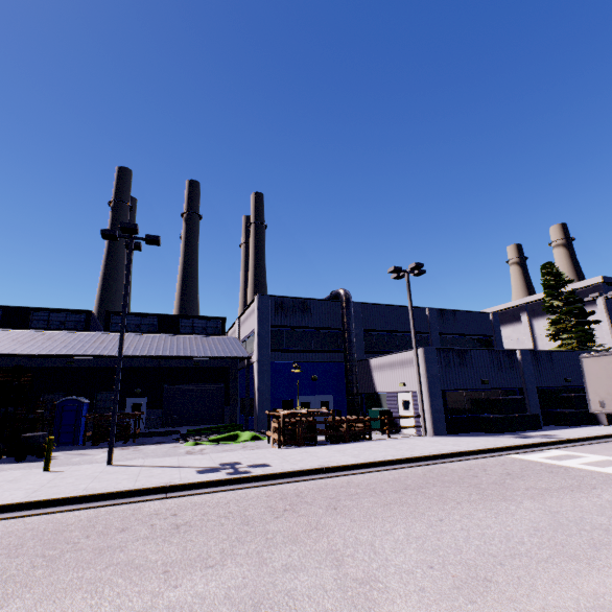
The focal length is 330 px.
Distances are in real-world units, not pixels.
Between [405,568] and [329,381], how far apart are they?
20.8m

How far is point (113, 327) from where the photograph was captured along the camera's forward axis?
30.6m

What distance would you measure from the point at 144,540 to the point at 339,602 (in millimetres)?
4258

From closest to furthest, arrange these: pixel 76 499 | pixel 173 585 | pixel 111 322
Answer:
pixel 173 585, pixel 76 499, pixel 111 322

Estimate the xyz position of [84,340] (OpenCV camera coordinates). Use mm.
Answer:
(-16409, 2703, 24477)

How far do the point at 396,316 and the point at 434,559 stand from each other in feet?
82.8

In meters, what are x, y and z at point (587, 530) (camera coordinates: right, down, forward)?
(5.38, 4.31, 6.32)

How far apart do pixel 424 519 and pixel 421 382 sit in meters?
12.8

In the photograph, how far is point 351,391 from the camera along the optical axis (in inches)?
983

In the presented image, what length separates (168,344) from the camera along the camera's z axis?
26237 mm

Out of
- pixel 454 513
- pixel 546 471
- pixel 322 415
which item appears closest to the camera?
pixel 454 513

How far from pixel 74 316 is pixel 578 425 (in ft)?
130

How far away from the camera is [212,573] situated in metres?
5.10

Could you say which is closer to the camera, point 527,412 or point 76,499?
point 76,499

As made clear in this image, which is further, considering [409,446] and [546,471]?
[409,446]

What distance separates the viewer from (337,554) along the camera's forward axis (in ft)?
18.5

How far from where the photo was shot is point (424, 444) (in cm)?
1572

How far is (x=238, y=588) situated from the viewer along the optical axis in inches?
184

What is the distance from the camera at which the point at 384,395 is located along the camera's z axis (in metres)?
23.3

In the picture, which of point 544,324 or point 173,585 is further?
point 544,324

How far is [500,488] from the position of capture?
30.2 ft

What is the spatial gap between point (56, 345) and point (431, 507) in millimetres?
25108

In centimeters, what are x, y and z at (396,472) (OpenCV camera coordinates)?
(312, 581, 1141)
